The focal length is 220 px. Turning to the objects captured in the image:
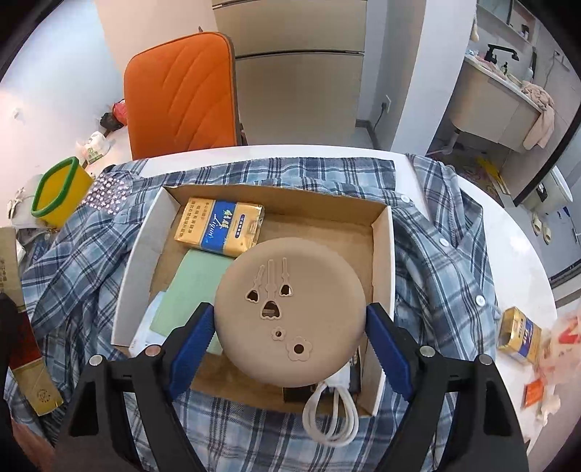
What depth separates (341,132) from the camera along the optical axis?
926mm

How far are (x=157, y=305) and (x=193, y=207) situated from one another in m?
0.11

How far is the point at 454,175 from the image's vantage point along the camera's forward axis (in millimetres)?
232

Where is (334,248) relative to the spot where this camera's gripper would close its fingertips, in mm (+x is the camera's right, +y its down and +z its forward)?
(43, -33, 90)

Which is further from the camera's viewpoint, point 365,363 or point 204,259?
point 204,259

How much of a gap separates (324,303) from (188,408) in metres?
0.18

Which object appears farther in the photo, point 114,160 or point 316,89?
point 114,160

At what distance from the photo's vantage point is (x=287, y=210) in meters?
0.23

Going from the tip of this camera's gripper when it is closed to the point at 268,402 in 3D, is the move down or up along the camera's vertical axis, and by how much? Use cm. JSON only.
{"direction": "down", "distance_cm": 8.2}

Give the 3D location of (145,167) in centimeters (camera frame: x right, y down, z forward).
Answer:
(-24.5, -13.2, 30.3)

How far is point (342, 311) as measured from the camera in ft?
0.34

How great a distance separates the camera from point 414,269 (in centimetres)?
18.4

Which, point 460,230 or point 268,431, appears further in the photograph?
point 460,230

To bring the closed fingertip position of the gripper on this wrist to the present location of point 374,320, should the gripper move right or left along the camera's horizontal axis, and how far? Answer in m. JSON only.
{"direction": "right", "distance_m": 0.040}

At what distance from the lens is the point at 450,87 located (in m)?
0.63

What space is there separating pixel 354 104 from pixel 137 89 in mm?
806

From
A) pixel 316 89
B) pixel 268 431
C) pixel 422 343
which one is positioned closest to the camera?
pixel 268 431

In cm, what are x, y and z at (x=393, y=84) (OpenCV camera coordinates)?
(54.0, -83.7, 84.9)

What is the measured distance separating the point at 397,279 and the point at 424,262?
3.4 centimetres

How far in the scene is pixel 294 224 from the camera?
0.23 metres

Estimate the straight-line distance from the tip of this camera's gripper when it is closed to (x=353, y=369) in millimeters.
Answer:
87

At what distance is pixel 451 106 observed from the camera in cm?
79.6

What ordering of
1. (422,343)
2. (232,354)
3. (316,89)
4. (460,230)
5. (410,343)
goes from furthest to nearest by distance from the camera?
(316,89), (460,230), (422,343), (232,354), (410,343)

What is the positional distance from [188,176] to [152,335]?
0.716 feet

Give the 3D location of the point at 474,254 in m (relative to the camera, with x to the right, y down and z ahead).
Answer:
(0.219, 0.012, 0.198)

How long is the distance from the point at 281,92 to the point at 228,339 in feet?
3.04

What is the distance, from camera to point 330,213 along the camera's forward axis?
0.22 metres
